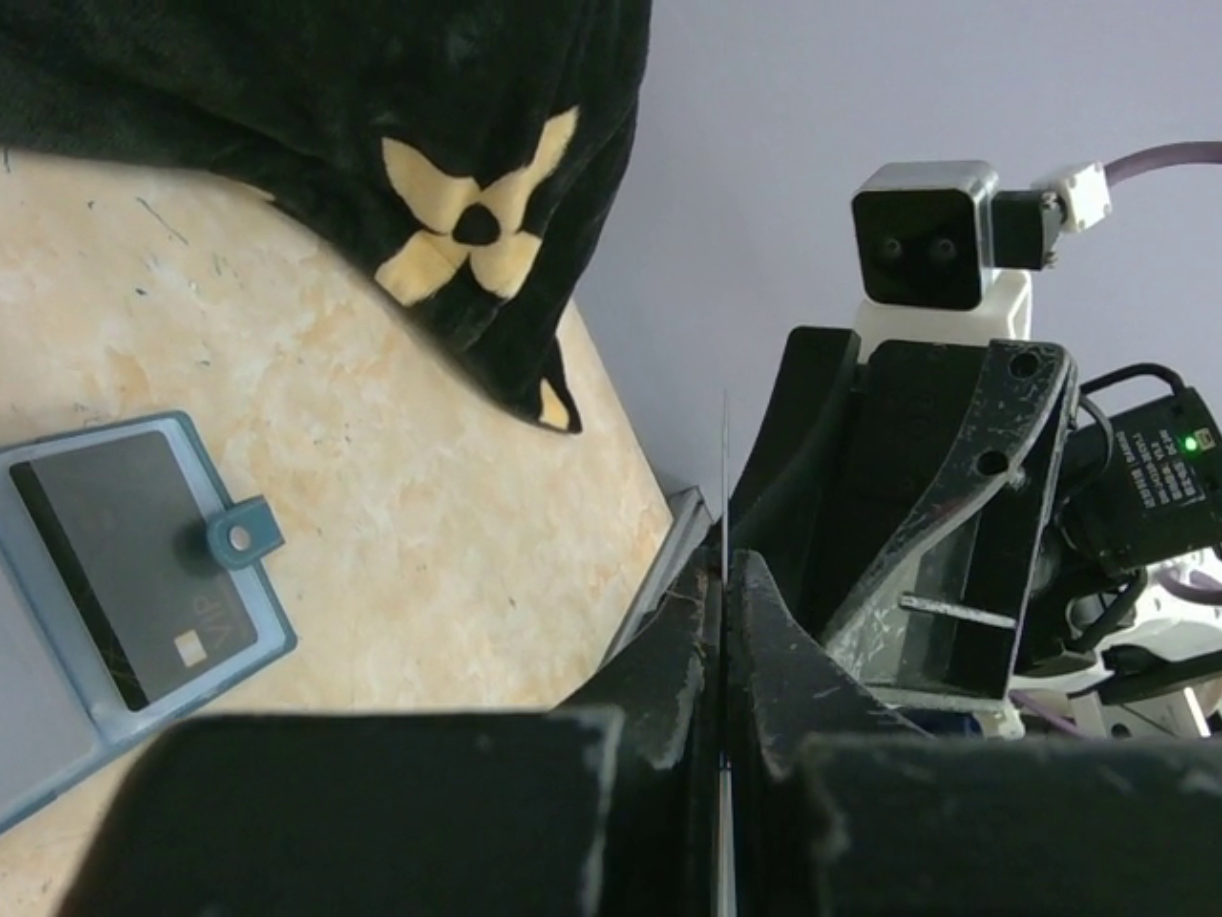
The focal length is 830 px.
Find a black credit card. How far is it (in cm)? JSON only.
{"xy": [107, 497], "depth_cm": 27.1}
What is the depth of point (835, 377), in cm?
24.7
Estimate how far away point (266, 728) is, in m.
0.033
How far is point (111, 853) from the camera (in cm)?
3.0
